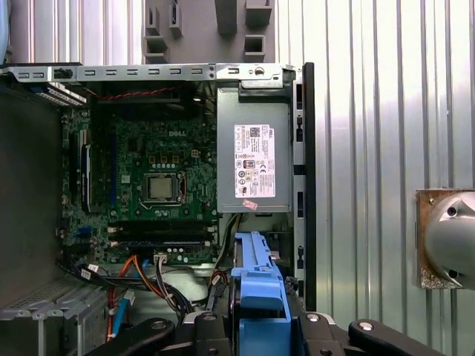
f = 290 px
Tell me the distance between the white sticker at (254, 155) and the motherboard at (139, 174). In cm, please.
Around 22 centimetres
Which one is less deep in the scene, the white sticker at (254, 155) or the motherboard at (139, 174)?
The white sticker
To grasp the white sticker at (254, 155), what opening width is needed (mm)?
Around 42 millimetres
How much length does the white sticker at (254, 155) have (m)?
Around 0.08 metres
